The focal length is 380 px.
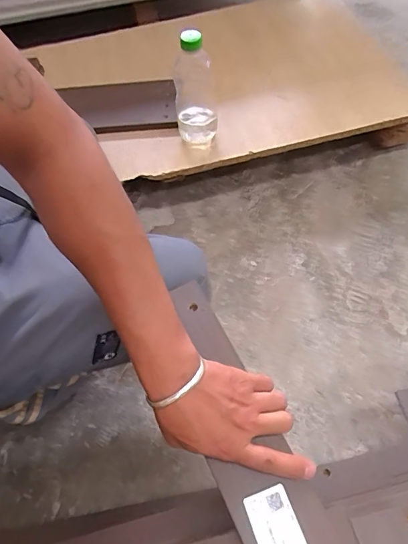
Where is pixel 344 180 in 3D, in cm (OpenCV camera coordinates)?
(33.2, -21.6, 89.6)

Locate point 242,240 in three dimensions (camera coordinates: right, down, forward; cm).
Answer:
(8.5, -6.9, 83.3)

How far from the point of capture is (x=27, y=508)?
2.054 feet

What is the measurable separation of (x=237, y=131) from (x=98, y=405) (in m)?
0.632

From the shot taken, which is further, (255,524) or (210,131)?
(210,131)

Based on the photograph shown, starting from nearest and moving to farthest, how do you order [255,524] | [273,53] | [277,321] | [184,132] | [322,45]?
1. [255,524]
2. [277,321]
3. [184,132]
4. [322,45]
5. [273,53]

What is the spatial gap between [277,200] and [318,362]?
15.07 inches

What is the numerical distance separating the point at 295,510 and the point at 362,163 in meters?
0.786

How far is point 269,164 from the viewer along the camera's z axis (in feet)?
2.973

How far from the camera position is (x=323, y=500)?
0.361 m

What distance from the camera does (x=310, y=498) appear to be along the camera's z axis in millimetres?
360

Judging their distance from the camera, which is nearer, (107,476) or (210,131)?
(107,476)

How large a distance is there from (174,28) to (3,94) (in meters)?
0.829

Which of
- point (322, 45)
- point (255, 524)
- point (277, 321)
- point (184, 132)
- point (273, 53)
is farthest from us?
point (273, 53)

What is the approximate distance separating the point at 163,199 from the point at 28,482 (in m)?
0.620

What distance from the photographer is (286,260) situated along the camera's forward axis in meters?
0.799

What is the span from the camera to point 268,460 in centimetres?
35.6

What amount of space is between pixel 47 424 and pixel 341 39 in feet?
3.325

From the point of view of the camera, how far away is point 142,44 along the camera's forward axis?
3.189 feet

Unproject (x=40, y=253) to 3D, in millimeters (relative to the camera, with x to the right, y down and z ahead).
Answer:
(-215, -24, 497)

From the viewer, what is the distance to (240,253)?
82.3cm

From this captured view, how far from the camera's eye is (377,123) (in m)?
0.811
